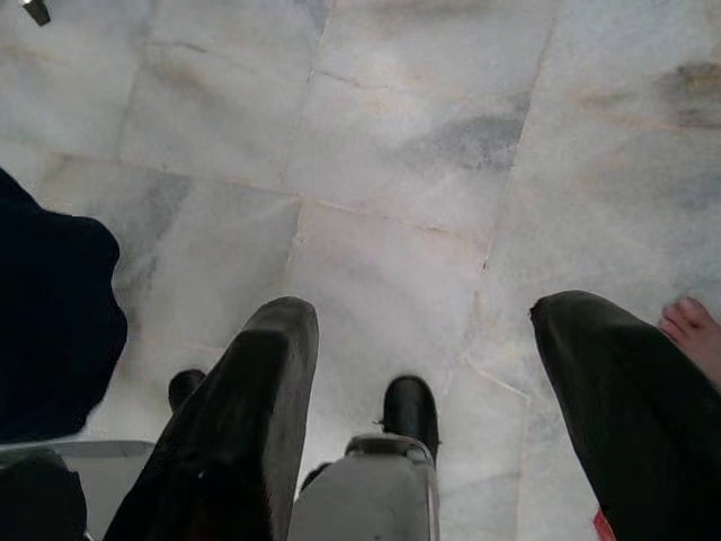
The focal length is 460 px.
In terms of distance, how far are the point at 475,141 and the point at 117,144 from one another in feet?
1.851

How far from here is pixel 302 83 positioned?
27.40 inches

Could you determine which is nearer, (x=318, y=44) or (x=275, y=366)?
(x=275, y=366)

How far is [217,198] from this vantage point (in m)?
0.701

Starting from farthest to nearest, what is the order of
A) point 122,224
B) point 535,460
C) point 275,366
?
point 122,224, point 535,460, point 275,366

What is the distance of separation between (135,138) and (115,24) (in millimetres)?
197

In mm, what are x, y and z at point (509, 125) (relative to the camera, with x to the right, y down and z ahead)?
(214, -200, 657)

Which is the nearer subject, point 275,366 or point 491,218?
point 275,366

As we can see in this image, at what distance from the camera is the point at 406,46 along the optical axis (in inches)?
26.78

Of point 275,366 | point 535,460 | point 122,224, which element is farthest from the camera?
point 122,224

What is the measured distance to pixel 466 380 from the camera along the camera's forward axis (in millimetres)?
631

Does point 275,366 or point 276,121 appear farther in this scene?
point 276,121

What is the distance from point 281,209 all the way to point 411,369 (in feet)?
0.998

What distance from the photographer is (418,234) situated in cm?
65.6

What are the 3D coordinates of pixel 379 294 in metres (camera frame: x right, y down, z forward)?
(0.024, 0.045, 0.655)

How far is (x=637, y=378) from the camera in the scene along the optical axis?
6.5 cm

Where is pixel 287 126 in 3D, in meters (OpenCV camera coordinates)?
(-0.114, -0.209, 0.695)

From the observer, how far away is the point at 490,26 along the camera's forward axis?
668 mm

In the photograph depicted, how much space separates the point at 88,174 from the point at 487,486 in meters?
0.769

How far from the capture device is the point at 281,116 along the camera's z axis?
0.697 metres

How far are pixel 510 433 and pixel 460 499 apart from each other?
0.115 m

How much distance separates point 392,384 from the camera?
0.635 metres

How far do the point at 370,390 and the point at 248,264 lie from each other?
0.849 ft
